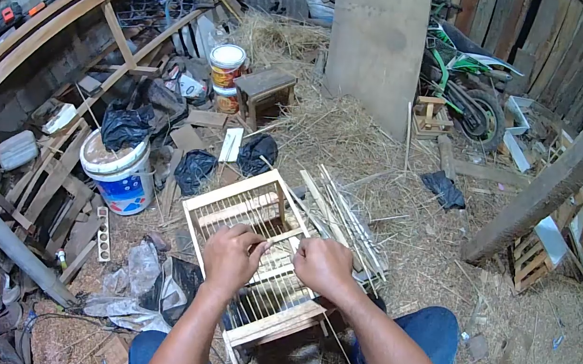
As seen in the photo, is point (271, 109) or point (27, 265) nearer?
point (27, 265)

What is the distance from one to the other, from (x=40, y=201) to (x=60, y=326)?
53.2 cm

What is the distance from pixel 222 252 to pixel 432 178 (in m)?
1.210

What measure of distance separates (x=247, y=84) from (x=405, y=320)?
1222 mm

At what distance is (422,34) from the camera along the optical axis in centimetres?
120.9

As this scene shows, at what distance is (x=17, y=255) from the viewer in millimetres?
637

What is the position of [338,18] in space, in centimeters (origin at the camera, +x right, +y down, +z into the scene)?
(26.4, -85.6, 134.0)

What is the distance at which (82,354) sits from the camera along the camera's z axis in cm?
71.8

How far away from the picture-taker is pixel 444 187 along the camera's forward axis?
126.9 centimetres

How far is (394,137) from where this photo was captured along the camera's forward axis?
1.518 metres

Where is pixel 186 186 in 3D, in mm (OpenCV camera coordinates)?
(-477, 18, 1271)

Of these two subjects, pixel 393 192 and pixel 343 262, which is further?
pixel 393 192

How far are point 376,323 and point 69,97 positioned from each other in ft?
6.447

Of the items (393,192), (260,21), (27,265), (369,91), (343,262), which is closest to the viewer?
(343,262)

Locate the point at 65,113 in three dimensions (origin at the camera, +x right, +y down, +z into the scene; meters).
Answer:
(-0.924, -0.321, 0.923)

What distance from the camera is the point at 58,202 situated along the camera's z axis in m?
1.064

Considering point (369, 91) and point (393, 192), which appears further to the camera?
point (369, 91)

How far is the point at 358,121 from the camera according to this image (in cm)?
143.0

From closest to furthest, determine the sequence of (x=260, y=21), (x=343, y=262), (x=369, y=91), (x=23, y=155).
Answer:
(x=343, y=262) → (x=23, y=155) → (x=369, y=91) → (x=260, y=21)

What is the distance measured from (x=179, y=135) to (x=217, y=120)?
0.233 metres

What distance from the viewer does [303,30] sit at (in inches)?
72.36

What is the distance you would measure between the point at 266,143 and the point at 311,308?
3.339 ft

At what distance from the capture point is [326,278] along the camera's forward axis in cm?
42.9
